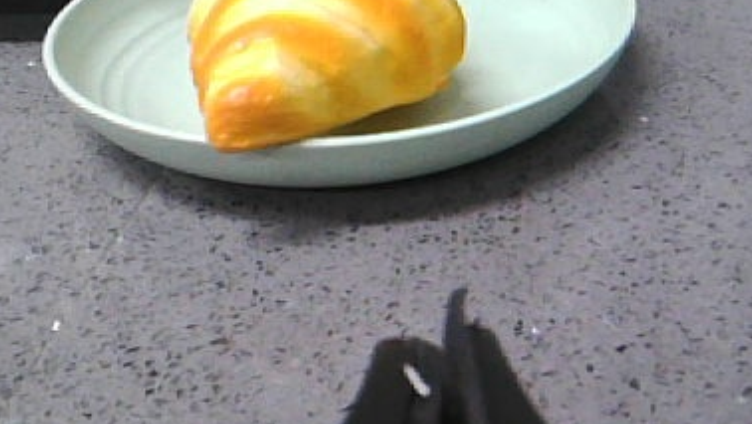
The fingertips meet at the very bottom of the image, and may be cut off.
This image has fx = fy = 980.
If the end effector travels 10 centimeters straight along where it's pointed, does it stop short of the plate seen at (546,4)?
Yes.

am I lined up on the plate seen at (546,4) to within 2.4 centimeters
No.

